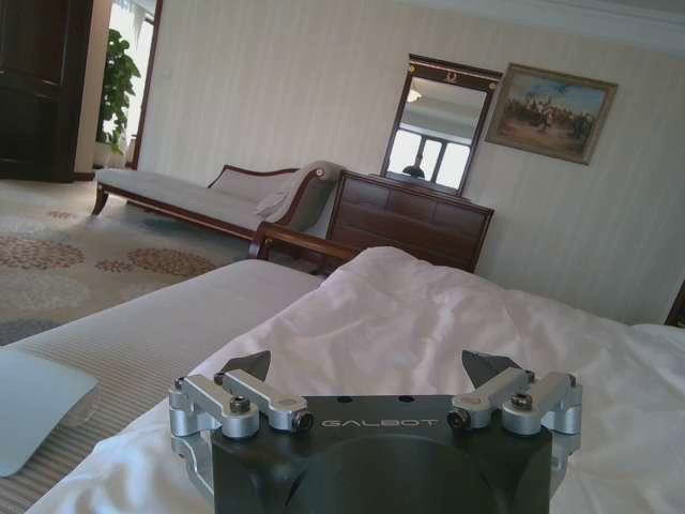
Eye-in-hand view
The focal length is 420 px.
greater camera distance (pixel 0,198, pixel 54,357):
Pixel 0,198.
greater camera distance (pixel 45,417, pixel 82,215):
Pixel 82,215.
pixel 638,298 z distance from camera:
3.3 m.
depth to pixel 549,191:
3.3 m.
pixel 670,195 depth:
3.1 m.
